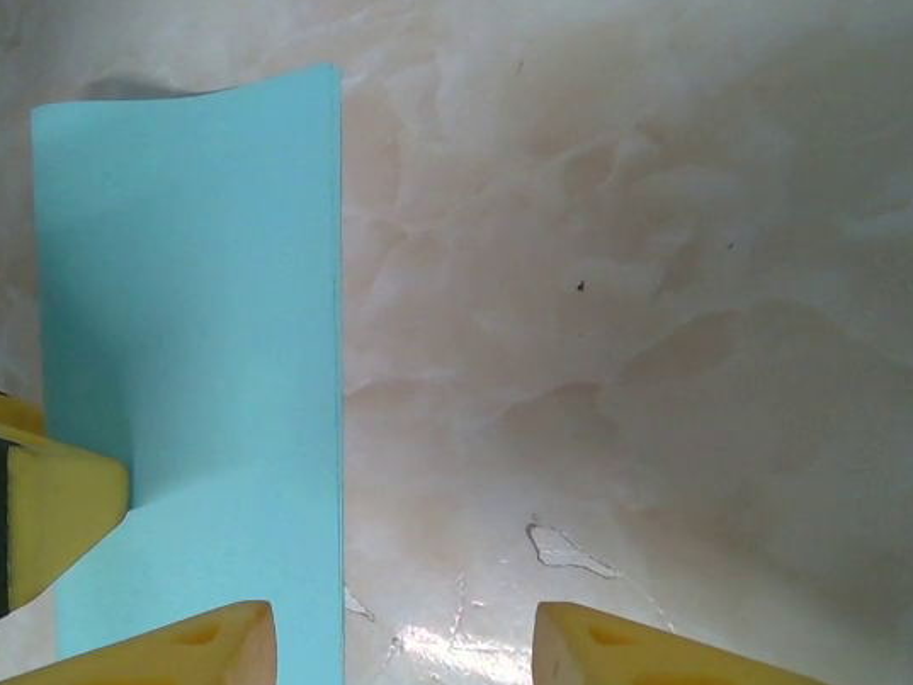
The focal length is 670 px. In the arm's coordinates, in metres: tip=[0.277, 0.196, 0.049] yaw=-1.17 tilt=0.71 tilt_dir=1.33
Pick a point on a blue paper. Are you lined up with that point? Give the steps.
Blue paper: at (187, 213)
Where the gripper would land if lowered straight down: (523, 561)
Error right in the image ≈ -0.091 m
Error up in the image ≈ 0.074 m
Image right, in the arm's axes = (cos(yaw), sin(yaw)) = (cos(-1.17), sin(-1.17)) = (0.390, -0.921)
Image up, in the arm's axes = (-sin(yaw), cos(yaw)) = (0.921, 0.390)
Move = error right · image right + error up · image up = -0.091 · (0.390, -0.921) + 0.074 · (0.921, 0.390) = (0.033, 0.113) m
Goal = tip + move = (0.277, 0.196) + (0.033, 0.113) = (0.310, 0.309) m
Distance to move = √(0.033² + 0.113²) = 0.118 m
Lined up (within 0.02 m)? 0.118 ≥ 0.02, so no
